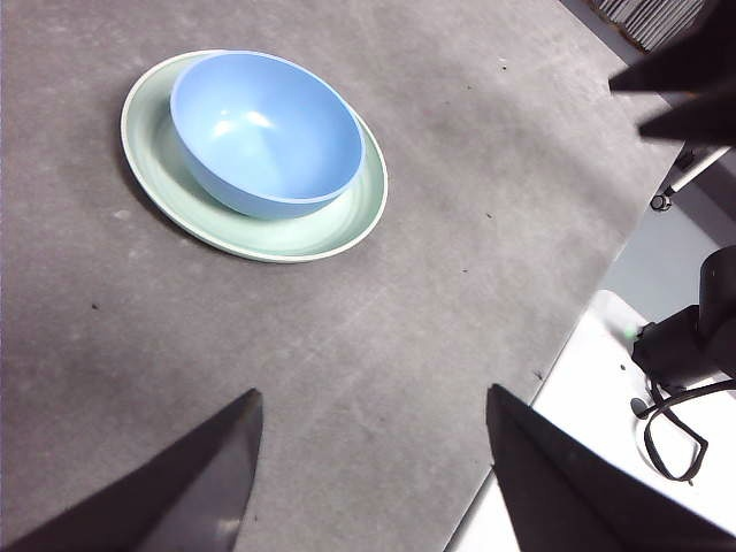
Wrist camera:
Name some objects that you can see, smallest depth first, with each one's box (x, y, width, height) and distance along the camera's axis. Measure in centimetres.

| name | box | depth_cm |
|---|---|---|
| light green plate | [121, 51, 267, 211] | 37.5 |
| blue bowl | [170, 52, 195, 166] | 43.5 |

